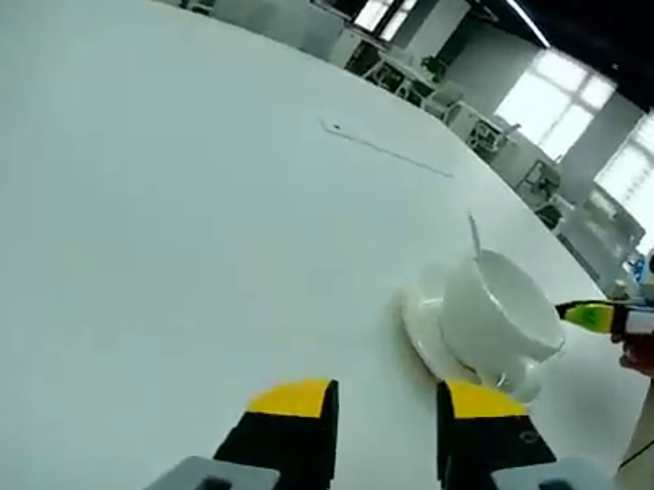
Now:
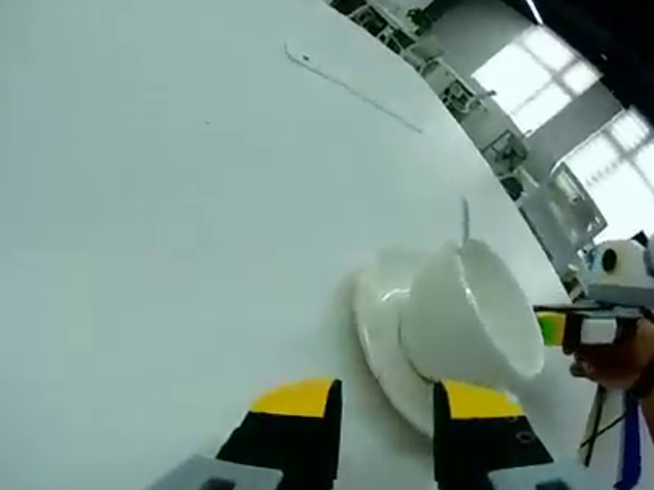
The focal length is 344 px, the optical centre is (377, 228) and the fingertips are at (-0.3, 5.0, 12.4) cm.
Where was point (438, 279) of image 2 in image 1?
[460, 283]
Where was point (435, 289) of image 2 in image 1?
[459, 292]
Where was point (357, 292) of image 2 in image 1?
[405, 307]
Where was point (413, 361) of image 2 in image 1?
[457, 355]
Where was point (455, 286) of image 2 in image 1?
[474, 286]
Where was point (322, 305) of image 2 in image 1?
[377, 316]
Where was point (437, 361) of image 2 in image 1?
[477, 353]
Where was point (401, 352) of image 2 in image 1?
[446, 349]
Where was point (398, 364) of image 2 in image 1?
[442, 355]
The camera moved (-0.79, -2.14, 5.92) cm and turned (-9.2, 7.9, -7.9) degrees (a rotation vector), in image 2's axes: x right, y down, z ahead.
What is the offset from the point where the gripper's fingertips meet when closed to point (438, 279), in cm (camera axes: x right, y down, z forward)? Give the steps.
Match in image 1: (460, 283)
Lens distortion: small
Without the rotation = (460, 283) rotated by (9.2, -7.9, 7.9) degrees = (406, 234)
Parallax in y = 234 − 279 = -45 px
Pixels from centre = 234 − 228 = 6 px
Depth = (focal length × move down − pixels from centre × move ahead) / parallax = (344 × (-2.14) − 6 × 5.92) / (-45) = (-736.16 − 35.52) / (-45) = -771.68 / (-45) = 17.1 cm
Right of the camera = (x − centre x) × depth / focal length = (438 − 377) × 17.1 / 344 = 3.0 cm
Down from the camera = (y − centre y) × depth / focal length = (279 − 228) × 17.1 / 344 = 2.5 cm
From the fingertips = (right, down, depth) − fingertips = (3.0, 2.5, 17.1) − (-0.3, 5.0, 12.4) = (3.3, -2.5, 4.7) cm
Between the fingers? no
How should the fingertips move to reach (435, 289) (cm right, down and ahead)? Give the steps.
Match in image 1: (459, 292)
Lens distortion: small
Without the rotation = (459, 292) rotated by (9.2, -7.9, 7.9) degrees = (404, 242)
Parallax in y = 242 − 289 = -47 px
Pixels from centre = 242 − 228 = 14 px
Depth = (focal length × move down − pixels from centre × move ahead) / parallax = (344 × (-2.14) − 14 × 5.92) / (-47) = (-736.16 − 82.88) / (-47) = -819.04 / (-47) = 17.4 cm
Right of the camera = (x − centre x) × depth / focal length = (435 − 377) × 17.4 / 344 = 2.9 cm
Down from the camera = (y − centre y) × depth / focal length = (289 − 228) × 17.4 / 344 = 3.1 cm
From the fingertips = (right, down, depth) − fingertips = (2.9, 3.1, 17.4) − (-0.3, 5.0, 12.4) = (3.2, -1.9, 5.0) cm
Between the fingers? no
